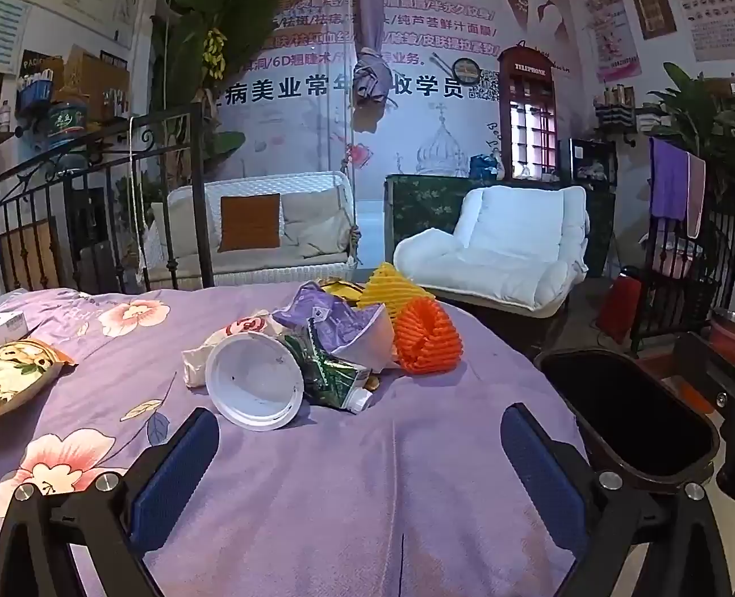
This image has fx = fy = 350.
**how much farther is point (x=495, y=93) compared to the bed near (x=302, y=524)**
88.7 in.

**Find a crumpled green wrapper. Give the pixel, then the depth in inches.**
(x=328, y=370), 13.1 in

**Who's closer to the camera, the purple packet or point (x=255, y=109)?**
The purple packet.

